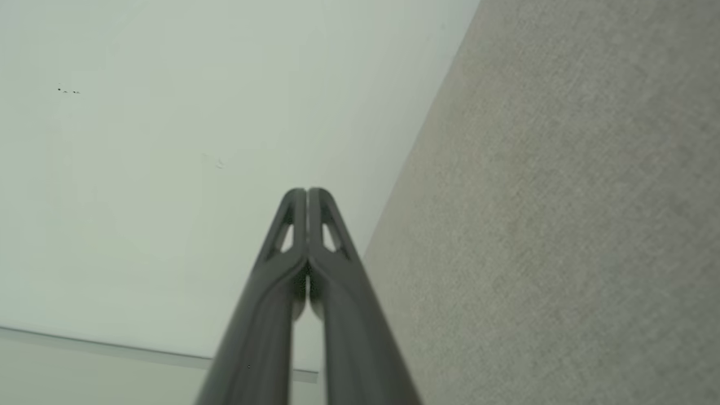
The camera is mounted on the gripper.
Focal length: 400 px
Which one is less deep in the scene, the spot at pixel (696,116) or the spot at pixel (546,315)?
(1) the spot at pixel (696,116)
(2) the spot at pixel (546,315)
1
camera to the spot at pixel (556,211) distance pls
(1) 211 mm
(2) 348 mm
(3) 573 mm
1
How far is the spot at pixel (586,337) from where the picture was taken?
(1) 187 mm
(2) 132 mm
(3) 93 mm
1
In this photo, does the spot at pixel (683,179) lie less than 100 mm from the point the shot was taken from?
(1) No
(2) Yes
1
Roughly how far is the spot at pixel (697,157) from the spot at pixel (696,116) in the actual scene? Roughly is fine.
15 mm
